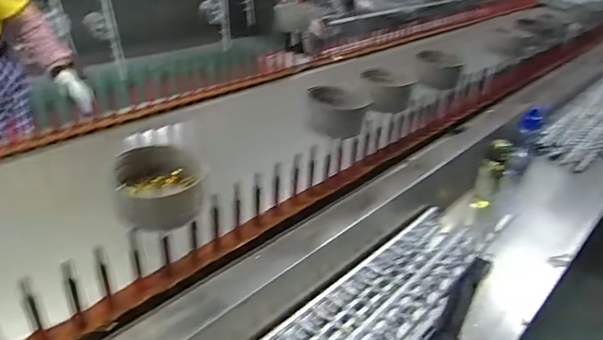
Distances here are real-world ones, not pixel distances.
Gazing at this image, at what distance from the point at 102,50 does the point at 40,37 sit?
1.09 m

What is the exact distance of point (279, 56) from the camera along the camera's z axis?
1.74 m

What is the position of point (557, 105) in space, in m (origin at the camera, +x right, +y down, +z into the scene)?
(1.124, -0.281, 1.952)

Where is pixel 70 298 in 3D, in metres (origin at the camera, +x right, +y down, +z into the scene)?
(-0.342, 0.191, 0.684)

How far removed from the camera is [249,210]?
903 millimetres

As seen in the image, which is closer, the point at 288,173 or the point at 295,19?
the point at 288,173

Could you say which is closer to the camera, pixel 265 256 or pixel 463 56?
pixel 265 256

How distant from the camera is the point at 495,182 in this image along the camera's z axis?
137.7cm

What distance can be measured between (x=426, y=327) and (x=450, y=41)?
1445mm

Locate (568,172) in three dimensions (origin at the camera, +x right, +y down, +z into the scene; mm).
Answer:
(1056, 9, 1749)

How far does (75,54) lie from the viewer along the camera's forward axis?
2542 mm

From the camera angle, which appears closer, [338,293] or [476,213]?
[338,293]

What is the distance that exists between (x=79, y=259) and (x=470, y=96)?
137.0cm

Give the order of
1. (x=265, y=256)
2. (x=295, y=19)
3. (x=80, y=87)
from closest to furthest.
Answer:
(x=265, y=256) < (x=80, y=87) < (x=295, y=19)

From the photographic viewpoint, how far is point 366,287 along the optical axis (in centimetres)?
101.2

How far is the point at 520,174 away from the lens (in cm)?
166.4

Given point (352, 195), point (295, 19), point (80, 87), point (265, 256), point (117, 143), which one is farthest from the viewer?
point (295, 19)

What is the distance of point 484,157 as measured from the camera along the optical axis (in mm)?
1382

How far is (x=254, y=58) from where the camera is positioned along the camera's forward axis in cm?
169.3

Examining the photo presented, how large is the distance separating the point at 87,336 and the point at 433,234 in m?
0.89

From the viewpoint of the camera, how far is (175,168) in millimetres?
747

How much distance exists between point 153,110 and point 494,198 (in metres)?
1.09

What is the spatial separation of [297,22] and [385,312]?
120.9 cm
